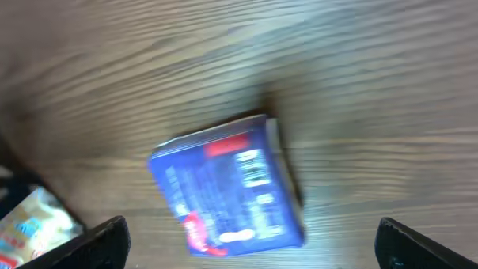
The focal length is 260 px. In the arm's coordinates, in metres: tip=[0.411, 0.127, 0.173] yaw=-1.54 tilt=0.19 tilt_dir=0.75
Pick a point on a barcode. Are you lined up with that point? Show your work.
Barcode: at (250, 159)
Where the gripper would land: (271, 129)
Error right in the image ~ -0.017 m
Error up in the image ~ -0.022 m
Image right, in the arm's axes = (cos(yaw), sin(yaw)) = (cos(-1.54), sin(-1.54)) = (0.031, -1.000)
Image up, in the arm's axes = (-sin(yaw), cos(yaw)) = (1.000, 0.031)
Move = error right * image right + error up * image up = -0.017 * (0.031, -1.000) + (-0.022) * (1.000, 0.031) = (-0.023, 0.016) m
Target = tip + move = (0.411, 0.127) + (-0.023, 0.016) = (0.388, 0.143) m
Length of the move = sqrt((-0.023)**2 + 0.016**2) = 0.028 m
Lined up (within 0.02 m)? 0.028 >= 0.02, so no
